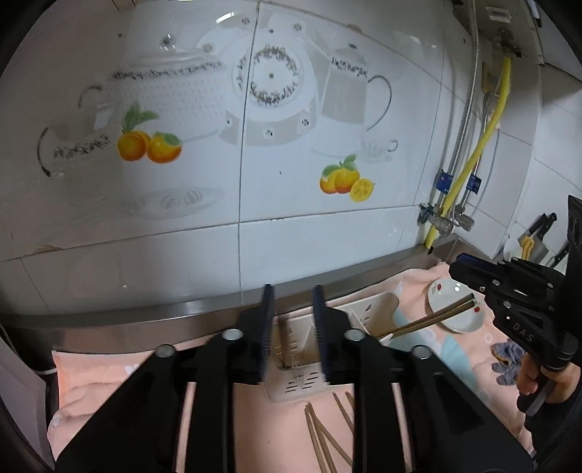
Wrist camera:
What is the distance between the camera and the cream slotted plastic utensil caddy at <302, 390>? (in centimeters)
The depth is 24.6 cm.
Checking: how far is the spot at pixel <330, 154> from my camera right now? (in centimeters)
Roughly 25.7 cm from the viewpoint.
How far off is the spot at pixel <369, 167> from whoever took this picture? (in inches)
Somewhere near 11.6 in.
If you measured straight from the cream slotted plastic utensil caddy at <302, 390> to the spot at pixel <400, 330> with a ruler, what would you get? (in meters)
0.153 m or so.
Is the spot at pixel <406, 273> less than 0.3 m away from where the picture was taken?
No.
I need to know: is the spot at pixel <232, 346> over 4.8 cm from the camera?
Yes.
